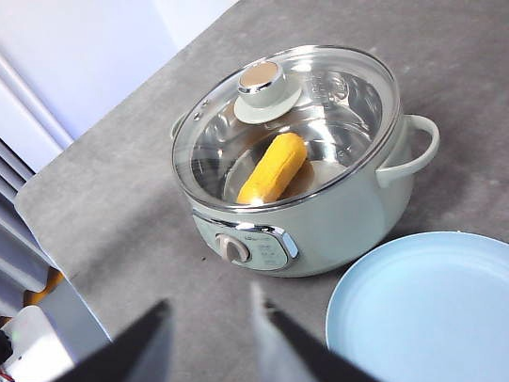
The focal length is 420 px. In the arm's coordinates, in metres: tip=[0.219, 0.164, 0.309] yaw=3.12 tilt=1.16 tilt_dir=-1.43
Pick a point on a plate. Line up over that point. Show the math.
Plate: at (424, 315)
Going straight down, the gripper lands: below the picture
Gap right in the picture ≈ 0.107 m
Gap up in the picture ≈ 0.134 m
Picture right, in the arm's axes = (cos(yaw), sin(yaw)) = (cos(3.12), sin(3.12)) = (-1.000, 0.022)
Picture up, in the arm's axes = (-sin(yaw), cos(yaw)) = (-0.022, -1.000)
Move = gap right * picture right + gap up * picture up = 0.107 * (-1.000, 0.022) + 0.134 * (-0.022, -1.000) = (-0.110, -0.132) m
New position = tip + move = (0.219, 0.164) + (-0.110, -0.132) = (0.109, 0.032) m
Length of the move = sqrt((-0.110)^2 + (-0.132)^2) = 0.172 m
Already lined up (within 0.02 m)? 0.172 >= 0.02, so no
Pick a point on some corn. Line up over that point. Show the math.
Corn: at (273, 168)
Going straight down, the gripper lands: below the picture
Gap right in the picture ≈ 0.000 m
Gap up in the picture ≈ 0.297 m
Picture right, in the arm's axes = (cos(yaw), sin(yaw)) = (cos(3.12), sin(3.12)) = (-1.000, 0.022)
Picture up, in the arm's axes = (-sin(yaw), cos(yaw)) = (-0.022, -1.000)
Move = gap right * picture right + gap up * picture up = 0.000 * (-1.000, 0.022) + 0.297 * (-0.022, -1.000) = (-0.007, -0.297) m
New position = tip + move = (0.219, 0.164) + (-0.007, -0.297) = (0.212, -0.133) m
Length of the move = sqrt((-0.007)^2 + (-0.297)^2) = 0.297 m
Already lined up (within 0.02 m)? 0.297 >= 0.02, so no
